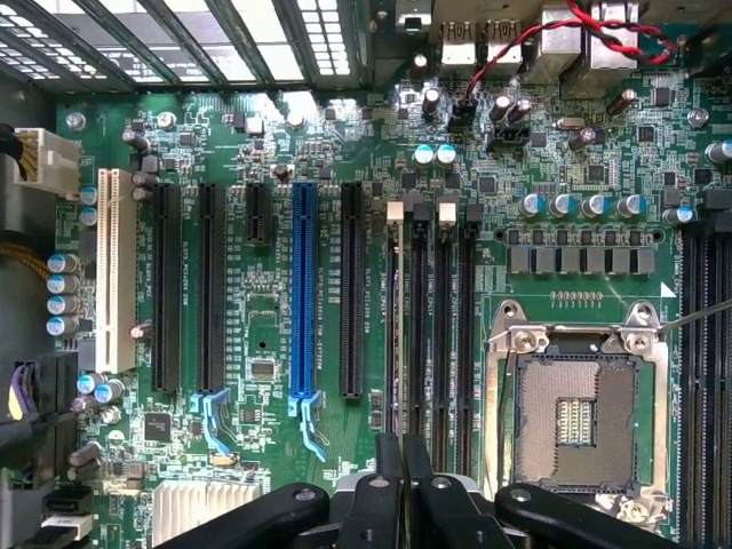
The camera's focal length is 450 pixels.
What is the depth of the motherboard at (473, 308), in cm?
19.5
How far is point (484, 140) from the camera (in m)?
0.195
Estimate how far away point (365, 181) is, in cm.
19.7
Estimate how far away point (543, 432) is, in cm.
19.1
